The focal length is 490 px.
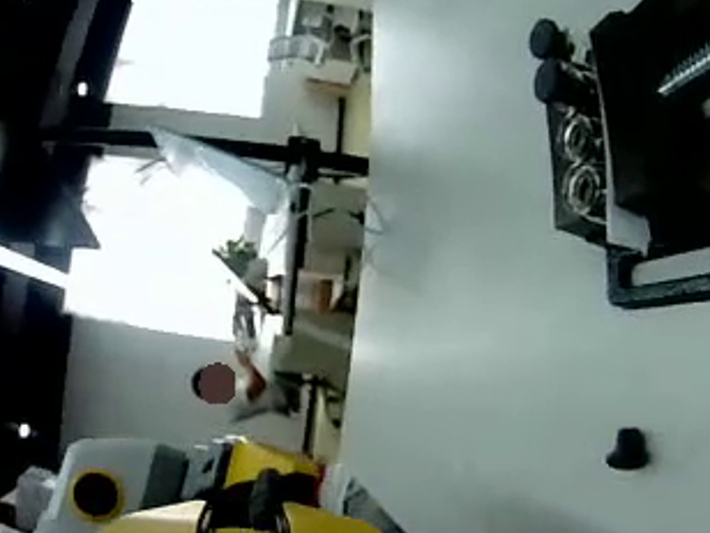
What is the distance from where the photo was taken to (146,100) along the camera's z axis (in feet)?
12.917

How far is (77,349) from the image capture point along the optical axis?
3586 millimetres

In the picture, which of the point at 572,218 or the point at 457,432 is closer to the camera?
the point at 572,218

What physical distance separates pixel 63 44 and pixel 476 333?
3.841 meters

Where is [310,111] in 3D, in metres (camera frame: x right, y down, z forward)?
(-0.366, -1.403, 4.299)

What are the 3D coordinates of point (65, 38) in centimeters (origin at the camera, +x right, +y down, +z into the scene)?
(-209.3, -180.0, 295.7)

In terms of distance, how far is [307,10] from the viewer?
3.876 metres

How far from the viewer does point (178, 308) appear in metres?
3.841

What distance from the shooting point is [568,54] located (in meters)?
0.185

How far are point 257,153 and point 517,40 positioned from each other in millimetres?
651

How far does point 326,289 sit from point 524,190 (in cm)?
304.8

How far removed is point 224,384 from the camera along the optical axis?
11.673 feet

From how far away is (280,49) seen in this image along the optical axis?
12.906 ft

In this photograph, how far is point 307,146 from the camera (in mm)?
899

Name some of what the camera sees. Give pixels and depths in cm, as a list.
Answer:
- loose stopper (625,446): 17.3 cm

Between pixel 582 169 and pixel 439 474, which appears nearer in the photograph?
pixel 582 169

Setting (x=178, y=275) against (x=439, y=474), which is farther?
(x=178, y=275)

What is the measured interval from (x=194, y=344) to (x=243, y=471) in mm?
3909
